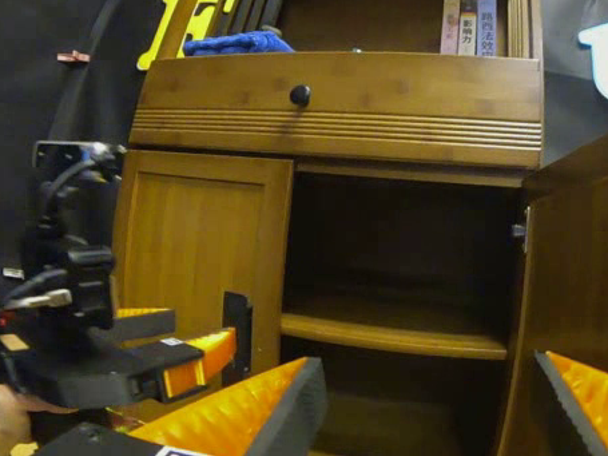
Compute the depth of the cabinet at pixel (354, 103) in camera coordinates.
about 0.481 m

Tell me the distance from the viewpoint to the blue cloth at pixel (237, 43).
about 0.601 m

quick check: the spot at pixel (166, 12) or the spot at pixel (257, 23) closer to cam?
the spot at pixel (257, 23)

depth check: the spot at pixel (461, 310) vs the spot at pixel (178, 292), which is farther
the spot at pixel (461, 310)

